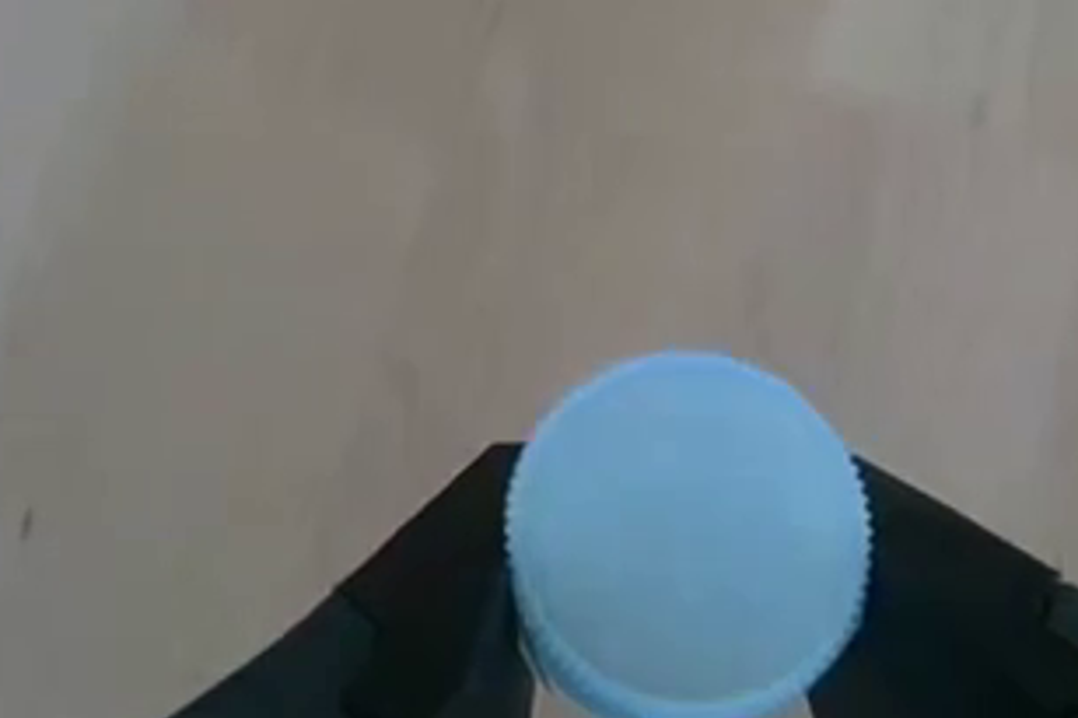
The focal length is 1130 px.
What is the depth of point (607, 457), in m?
0.08
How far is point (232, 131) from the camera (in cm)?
16.2
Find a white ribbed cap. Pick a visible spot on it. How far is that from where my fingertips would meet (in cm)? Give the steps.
Where the fingertips would meet: pixel (671, 496), depth: about 10.9 cm
White ribbed cap: pixel (691, 537), depth: about 8.1 cm
Forward = object depth - fingertip depth = 8.1 - 10.9 = -2.8 cm
Right of the fingertips: about -0.1 cm
Down from the fingertips: about -0.2 cm
Distance = sqrt(forward^2 + right^2 + down^2) = sqrt((-2.8)^2 + (-0.1)^2 + (-0.2)^2) = 2.8 cm
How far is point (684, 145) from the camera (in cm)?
16.5
